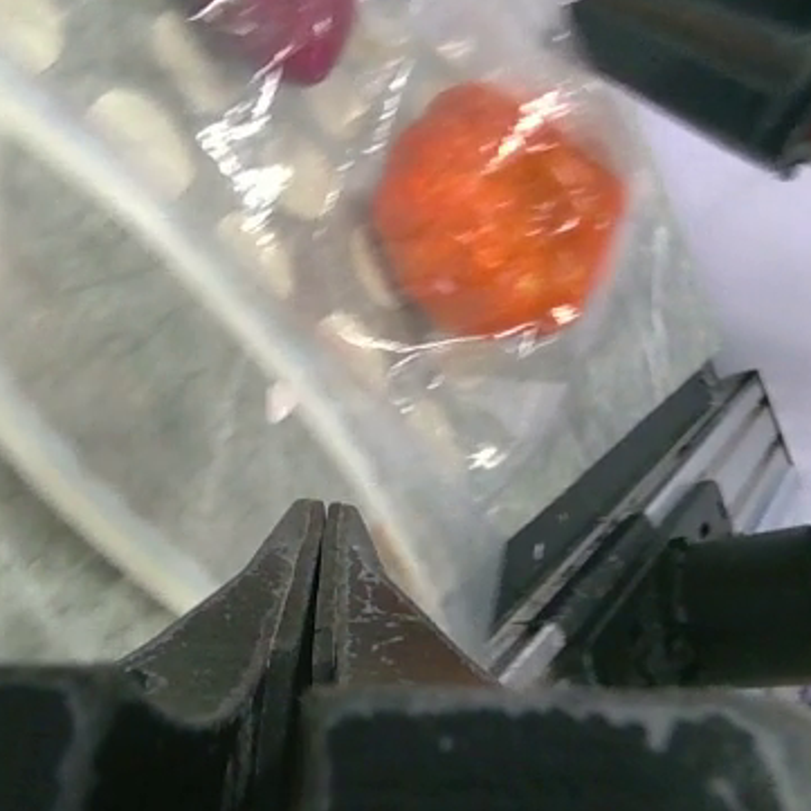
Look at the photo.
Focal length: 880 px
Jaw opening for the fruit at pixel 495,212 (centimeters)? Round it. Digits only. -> 8
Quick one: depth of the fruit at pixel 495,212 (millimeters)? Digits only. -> 260
